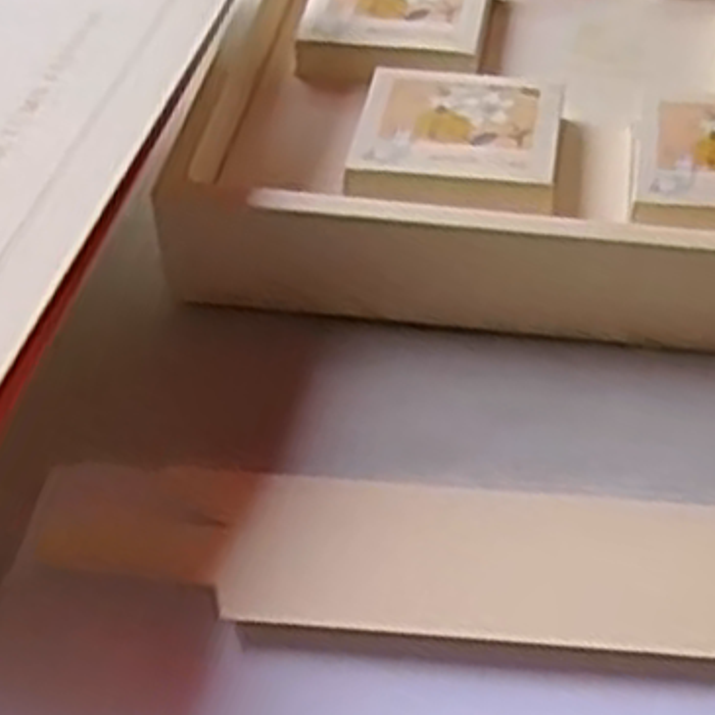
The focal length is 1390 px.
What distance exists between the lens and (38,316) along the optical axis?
436mm

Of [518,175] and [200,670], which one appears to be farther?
[518,175]

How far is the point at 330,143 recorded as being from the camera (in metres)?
0.634

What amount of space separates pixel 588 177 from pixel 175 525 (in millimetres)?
233

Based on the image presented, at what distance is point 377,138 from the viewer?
1.930ft

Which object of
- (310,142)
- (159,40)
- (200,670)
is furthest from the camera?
(310,142)

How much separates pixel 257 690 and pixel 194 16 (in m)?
0.268

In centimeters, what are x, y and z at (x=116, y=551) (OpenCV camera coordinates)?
(-8.4, 6.8, 50.1)

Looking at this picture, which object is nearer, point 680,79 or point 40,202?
point 40,202

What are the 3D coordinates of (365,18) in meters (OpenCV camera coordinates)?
(0.004, -0.161, 0.659)

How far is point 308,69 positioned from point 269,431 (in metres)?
0.190

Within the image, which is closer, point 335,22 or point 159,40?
point 159,40

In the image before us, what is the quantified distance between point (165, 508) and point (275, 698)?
89mm

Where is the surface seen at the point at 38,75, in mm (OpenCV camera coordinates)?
(-121, -108, 542)

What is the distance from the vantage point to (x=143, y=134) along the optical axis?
0.506m

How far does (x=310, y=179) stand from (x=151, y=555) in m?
0.203

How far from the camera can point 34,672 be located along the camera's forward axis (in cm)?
47.6

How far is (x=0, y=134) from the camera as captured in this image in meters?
0.514

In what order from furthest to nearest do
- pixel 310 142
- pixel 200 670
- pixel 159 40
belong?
1. pixel 310 142
2. pixel 159 40
3. pixel 200 670

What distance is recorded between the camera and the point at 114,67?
542 millimetres

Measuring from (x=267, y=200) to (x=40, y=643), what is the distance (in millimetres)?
187

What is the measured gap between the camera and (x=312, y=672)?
18.06 inches

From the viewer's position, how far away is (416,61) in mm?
639
